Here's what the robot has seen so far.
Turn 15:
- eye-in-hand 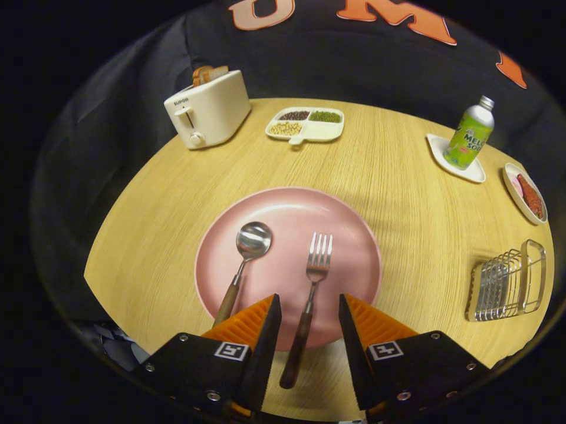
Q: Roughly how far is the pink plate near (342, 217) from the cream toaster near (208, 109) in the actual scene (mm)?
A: 338 millimeters
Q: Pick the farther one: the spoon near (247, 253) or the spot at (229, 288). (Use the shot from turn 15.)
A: the spoon near (247, 253)
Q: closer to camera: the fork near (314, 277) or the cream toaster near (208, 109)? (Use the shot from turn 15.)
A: the fork
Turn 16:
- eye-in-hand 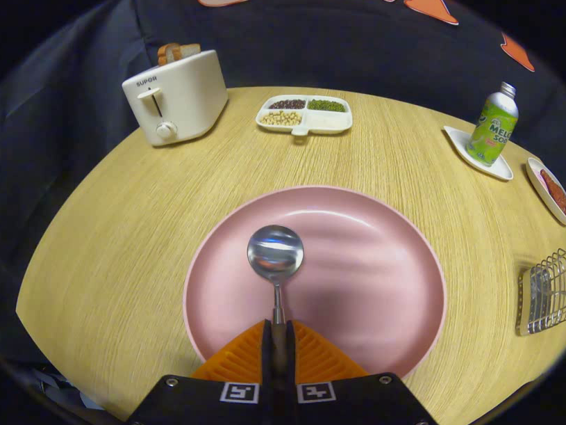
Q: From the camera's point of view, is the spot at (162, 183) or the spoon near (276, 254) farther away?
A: the spot at (162, 183)
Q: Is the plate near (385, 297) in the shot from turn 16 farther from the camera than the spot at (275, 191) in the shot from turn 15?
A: no
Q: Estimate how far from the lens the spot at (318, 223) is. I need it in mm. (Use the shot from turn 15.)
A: 242 millimeters
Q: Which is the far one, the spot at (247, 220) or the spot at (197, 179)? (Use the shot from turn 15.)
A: the spot at (197, 179)
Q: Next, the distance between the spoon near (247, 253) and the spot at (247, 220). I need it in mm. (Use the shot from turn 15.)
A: 53 millimeters
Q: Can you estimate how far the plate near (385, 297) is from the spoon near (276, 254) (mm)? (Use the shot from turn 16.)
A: 103 millimeters
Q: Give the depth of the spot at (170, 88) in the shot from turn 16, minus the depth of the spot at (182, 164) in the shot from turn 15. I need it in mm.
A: -131 millimeters
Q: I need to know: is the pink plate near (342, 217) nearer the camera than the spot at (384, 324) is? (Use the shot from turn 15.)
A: no
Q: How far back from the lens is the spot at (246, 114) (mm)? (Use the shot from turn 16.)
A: 415 millimeters
